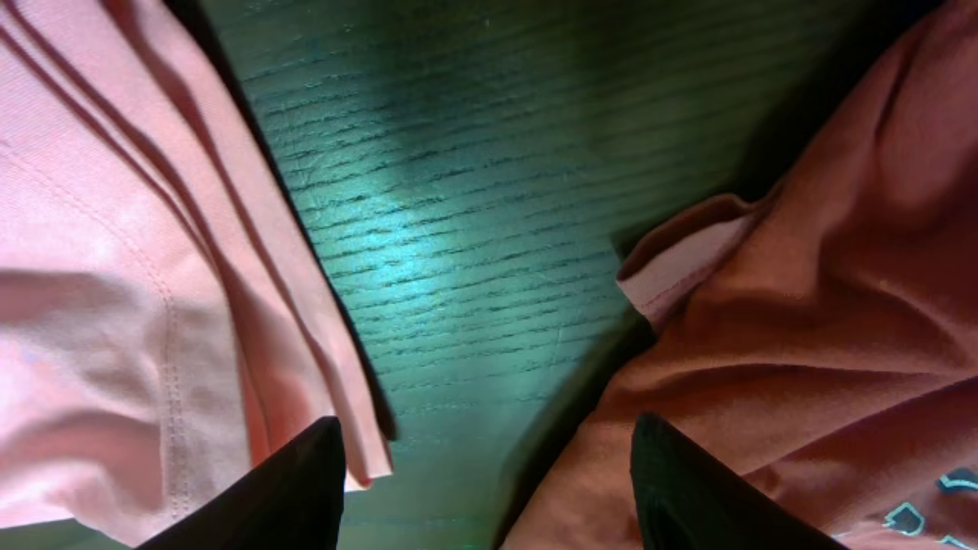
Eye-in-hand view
Fingertips to the pink fabric at [178, 353], what's the distance?
Options: 0.282 metres | 0.159 metres | 0.089 metres
Answer:
0.089 metres
